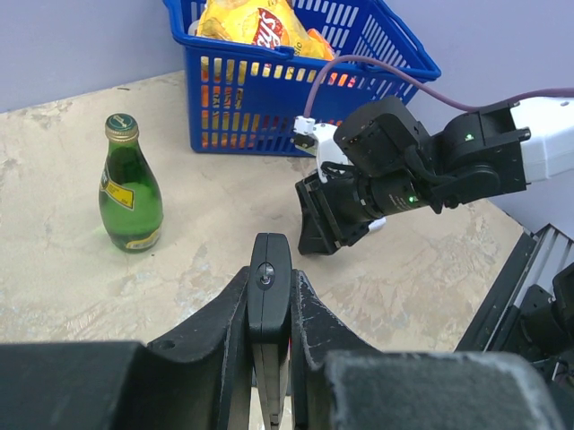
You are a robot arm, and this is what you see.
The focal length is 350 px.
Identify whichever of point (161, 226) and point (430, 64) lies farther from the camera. Point (430, 64) is the farther one.
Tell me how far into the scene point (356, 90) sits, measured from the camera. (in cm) About 52.4 cm.
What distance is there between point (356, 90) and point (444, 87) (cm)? My estimate is 29.9 cm.
